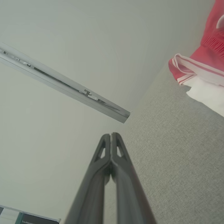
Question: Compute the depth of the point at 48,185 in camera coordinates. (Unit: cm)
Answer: 97.5 centimetres.

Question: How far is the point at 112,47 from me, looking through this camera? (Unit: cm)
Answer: 67.9 centimetres.

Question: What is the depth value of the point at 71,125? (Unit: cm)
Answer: 81.7 centimetres.

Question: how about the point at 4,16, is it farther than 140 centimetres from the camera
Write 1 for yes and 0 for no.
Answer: 0

